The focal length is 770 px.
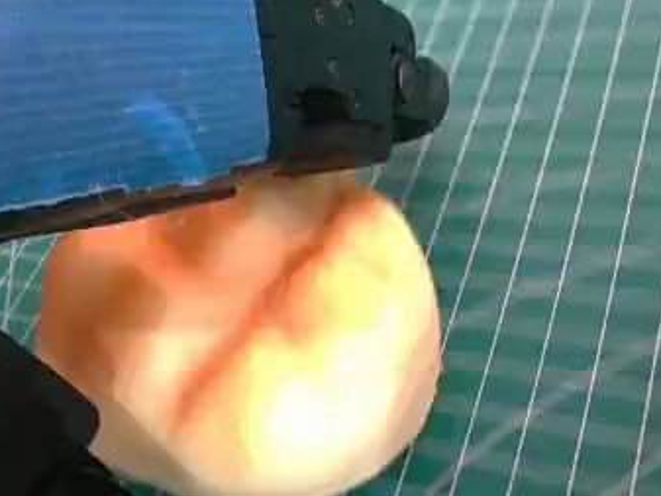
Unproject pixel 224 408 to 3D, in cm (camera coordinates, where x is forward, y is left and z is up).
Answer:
(12.3, 1.7, -2.6)

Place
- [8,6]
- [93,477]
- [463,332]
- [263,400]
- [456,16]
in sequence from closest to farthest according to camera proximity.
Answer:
[8,6] → [93,477] → [263,400] → [463,332] → [456,16]

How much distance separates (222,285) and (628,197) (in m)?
0.095

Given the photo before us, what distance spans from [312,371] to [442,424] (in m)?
0.039

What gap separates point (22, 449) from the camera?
0.084 m

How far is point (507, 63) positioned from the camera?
0.212 meters

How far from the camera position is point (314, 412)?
4.90 inches

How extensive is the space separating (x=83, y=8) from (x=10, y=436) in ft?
0.156

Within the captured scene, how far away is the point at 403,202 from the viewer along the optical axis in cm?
19.1

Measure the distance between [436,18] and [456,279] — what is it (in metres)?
0.094

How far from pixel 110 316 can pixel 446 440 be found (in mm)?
68

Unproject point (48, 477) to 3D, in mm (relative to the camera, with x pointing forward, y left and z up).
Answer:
(86, 33, -27)

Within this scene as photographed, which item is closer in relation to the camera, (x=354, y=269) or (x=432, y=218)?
(x=354, y=269)

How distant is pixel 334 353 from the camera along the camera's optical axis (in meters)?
0.127

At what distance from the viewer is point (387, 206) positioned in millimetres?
146

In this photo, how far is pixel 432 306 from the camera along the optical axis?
0.467 feet

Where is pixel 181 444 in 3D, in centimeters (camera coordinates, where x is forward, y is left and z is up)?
(12.4, 2.5, -3.3)

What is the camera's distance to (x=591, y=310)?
6.27 inches

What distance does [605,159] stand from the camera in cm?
18.3

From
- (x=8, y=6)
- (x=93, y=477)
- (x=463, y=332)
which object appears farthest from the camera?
(x=463, y=332)

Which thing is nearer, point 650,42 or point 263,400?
point 263,400

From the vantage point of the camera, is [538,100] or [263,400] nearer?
[263,400]

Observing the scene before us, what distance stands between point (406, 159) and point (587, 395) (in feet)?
0.254
